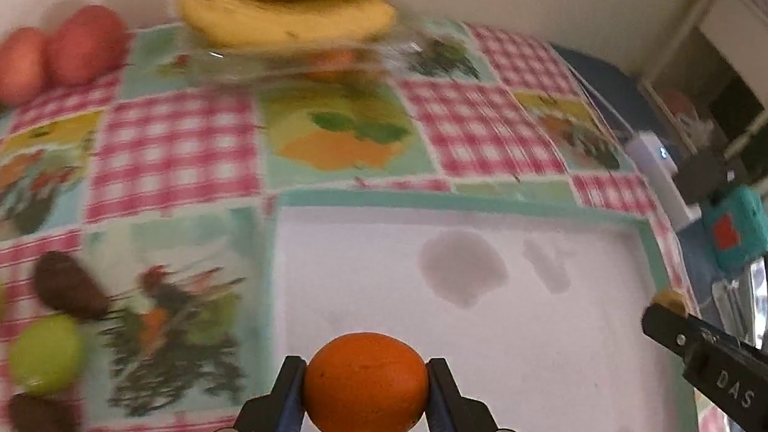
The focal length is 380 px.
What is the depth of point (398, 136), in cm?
26.4
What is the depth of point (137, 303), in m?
0.19
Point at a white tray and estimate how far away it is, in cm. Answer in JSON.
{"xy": [554, 349], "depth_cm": 21.8}
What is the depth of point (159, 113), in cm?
24.4
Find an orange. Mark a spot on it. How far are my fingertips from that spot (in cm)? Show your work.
Where the fingertips would meet: at (359, 365), depth ≈ 13.1 cm
Orange: at (366, 385), depth ≈ 9.6 cm
Ahead = object depth − fingertip depth = 9.6 − 13.1 = -3.5 cm
Right of the fingertips ≈ 0.2 cm
Down from the fingertips ≈ -0.4 cm
Distance = √(ahead² + right² + down²) = √((-3.5)² + 0.2² + (-0.4)²) = 3.5 cm
